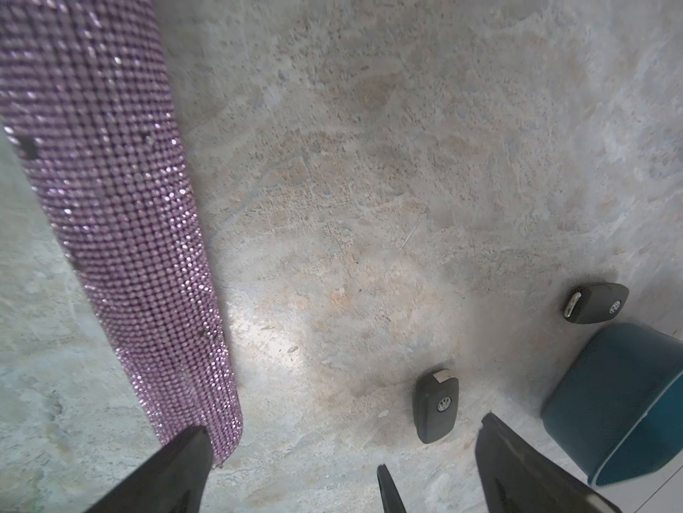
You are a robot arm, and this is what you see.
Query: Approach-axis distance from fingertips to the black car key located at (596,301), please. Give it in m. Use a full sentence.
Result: The forward offset of the black car key located at (596,301) from the gripper's fingertips along the gripper's axis is 0.142 m.
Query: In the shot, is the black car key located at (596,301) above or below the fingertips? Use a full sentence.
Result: The black car key located at (596,301) appears above the fingertips in the shot.
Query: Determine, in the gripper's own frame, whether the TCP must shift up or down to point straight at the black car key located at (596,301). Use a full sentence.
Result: For pointing at the black car key located at (596,301), the required vertical shift in the gripper's frame is down.
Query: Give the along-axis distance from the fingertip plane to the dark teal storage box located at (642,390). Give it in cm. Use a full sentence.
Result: The approach-axis offset between the TCP and the dark teal storage box located at (642,390) is 11.6 cm.
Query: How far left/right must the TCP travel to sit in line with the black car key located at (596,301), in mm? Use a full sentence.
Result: Relative to the jaws, the side-to-side position of the black car key located at (596,301) is 210 mm to the right.
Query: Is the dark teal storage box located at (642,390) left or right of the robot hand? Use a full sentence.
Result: Horizontally, the dark teal storage box located at (642,390) is offset from the gripper to the right.
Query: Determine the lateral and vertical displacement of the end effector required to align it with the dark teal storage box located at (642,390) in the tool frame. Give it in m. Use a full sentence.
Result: Aligning the claw with the dark teal storage box located at (642,390) in gripper coordinates takes 0.255 m to the right and 0.107 m down.
